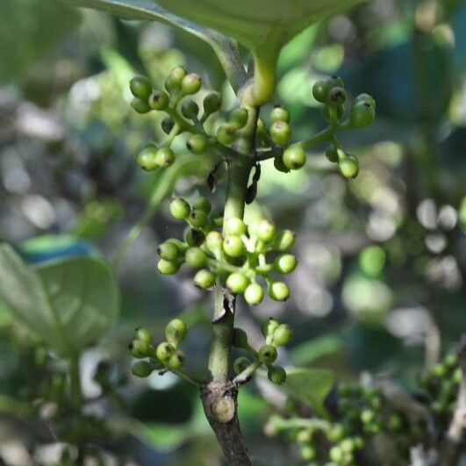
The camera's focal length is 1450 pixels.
The actual distance between the berry cluster near (229, 252) and the unripe fruit near (175, 332) is close to 25 mm.
The unripe fruit near (175, 332) has a depth from the camera of 314 mm.
The depth at the berry cluster near (229, 252) is 301 mm.
From the lens, the spot at (281, 123) is about 310 mm away.
